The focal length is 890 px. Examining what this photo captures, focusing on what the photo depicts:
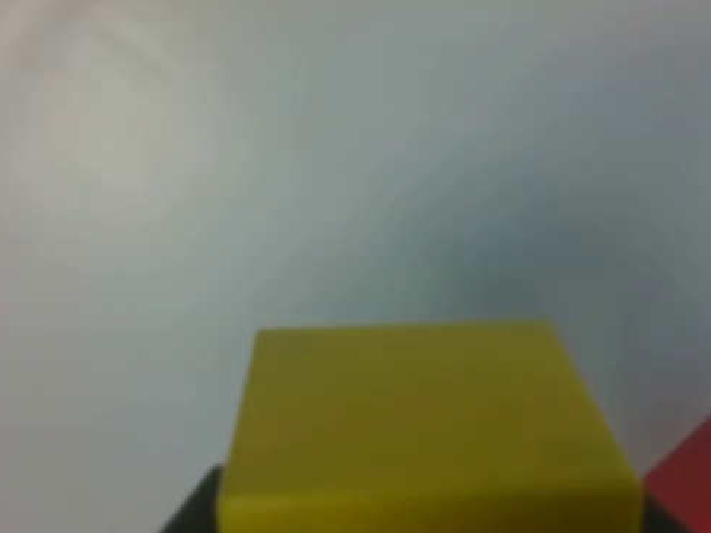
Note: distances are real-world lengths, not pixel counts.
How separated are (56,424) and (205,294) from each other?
60 mm

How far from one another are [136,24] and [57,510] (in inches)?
5.74

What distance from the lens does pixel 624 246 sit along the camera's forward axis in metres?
0.267

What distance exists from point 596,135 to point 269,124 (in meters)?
0.096

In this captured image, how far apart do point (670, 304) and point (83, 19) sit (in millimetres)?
191

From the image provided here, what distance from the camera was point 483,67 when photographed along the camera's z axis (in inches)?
10.15

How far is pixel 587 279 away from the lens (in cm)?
26.8

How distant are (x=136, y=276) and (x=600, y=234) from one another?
13.8 centimetres

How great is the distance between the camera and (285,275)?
0.265 m

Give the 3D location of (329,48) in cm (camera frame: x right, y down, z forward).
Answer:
(-0.7, -6.2, 25.6)

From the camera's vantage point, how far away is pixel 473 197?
0.263 meters

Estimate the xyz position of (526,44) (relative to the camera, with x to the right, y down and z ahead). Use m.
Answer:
(0.049, -0.064, 0.257)

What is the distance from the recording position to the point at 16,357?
10.46 inches

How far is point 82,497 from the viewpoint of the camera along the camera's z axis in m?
0.272

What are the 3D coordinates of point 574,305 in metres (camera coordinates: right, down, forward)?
(0.067, 0.012, 0.269)

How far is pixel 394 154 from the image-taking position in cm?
26.1

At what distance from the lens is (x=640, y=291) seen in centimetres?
26.9

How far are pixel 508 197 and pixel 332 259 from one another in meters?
0.056
